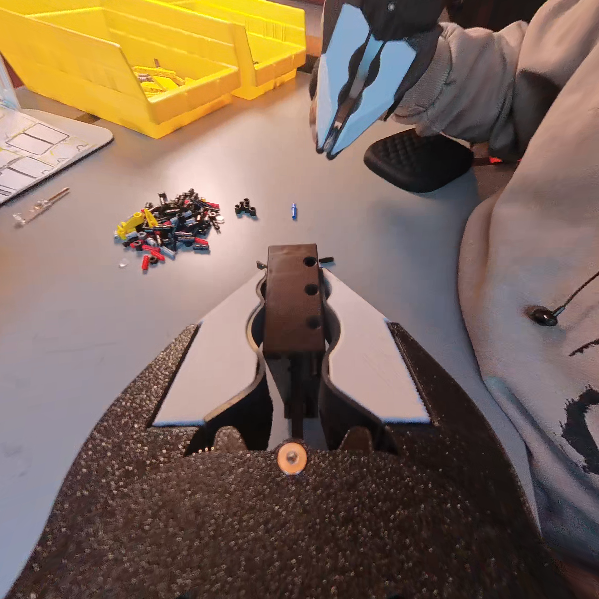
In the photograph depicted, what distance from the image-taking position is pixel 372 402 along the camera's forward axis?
0.068 metres

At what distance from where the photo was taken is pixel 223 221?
287 millimetres

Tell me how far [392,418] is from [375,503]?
22 mm

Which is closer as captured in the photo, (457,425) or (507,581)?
(507,581)

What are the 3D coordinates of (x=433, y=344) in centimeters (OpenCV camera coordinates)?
(12.0, 4.1, 22.5)

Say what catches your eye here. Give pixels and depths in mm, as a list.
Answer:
- single blue pin (293, 210): 303 mm
- grey table (65, 324): 200 mm

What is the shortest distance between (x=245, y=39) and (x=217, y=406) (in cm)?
56.4

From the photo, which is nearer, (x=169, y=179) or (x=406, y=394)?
(x=406, y=394)

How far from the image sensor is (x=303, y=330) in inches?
3.97

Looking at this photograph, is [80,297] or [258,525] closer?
[258,525]

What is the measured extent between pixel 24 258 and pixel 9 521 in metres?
0.208

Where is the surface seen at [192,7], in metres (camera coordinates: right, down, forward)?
(-0.240, -0.653, 0.563)

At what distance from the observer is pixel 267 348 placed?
0.097 m

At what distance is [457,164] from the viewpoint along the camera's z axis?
1.267 ft

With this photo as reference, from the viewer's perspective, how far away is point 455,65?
27.4 centimetres

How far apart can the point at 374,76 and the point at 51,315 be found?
1.037ft

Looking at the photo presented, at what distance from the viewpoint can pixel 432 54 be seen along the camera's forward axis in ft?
0.639

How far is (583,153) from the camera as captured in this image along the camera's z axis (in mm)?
194
